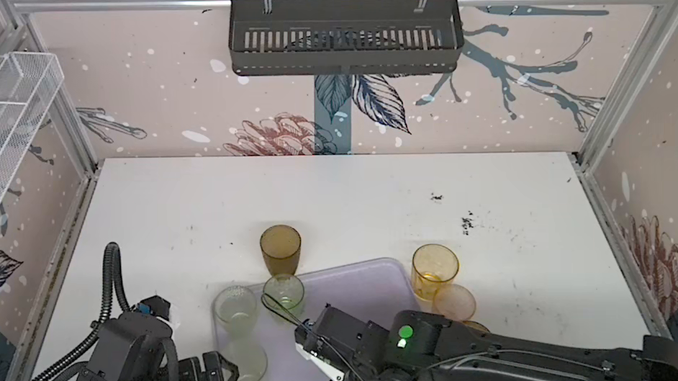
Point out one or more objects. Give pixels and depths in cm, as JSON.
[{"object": "pale green textured glass", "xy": [237, 307], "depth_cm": 93.0}]
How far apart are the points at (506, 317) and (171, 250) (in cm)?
66.7
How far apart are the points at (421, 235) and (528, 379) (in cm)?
61.2
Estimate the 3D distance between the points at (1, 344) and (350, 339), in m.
0.705
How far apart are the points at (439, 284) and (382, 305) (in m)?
0.119
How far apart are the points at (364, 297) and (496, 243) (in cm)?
31.7
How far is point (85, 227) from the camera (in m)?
1.121
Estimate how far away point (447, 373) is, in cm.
51.5
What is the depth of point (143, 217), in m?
1.127
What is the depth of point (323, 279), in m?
1.013
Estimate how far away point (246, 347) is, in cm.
82.0
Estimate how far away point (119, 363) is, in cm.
49.5
